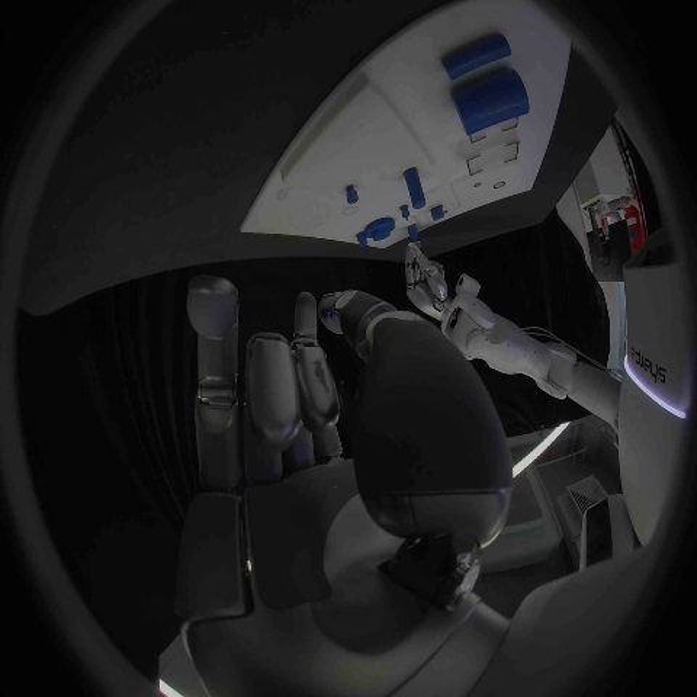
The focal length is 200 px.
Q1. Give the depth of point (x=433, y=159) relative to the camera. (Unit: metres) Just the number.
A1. 0.18

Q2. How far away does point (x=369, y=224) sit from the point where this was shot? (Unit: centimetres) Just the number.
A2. 34

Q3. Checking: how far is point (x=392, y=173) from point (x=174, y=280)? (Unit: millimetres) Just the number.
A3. 1026

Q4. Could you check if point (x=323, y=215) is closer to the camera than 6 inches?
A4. No

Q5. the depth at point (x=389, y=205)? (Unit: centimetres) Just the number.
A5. 29

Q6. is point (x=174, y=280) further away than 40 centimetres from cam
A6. Yes

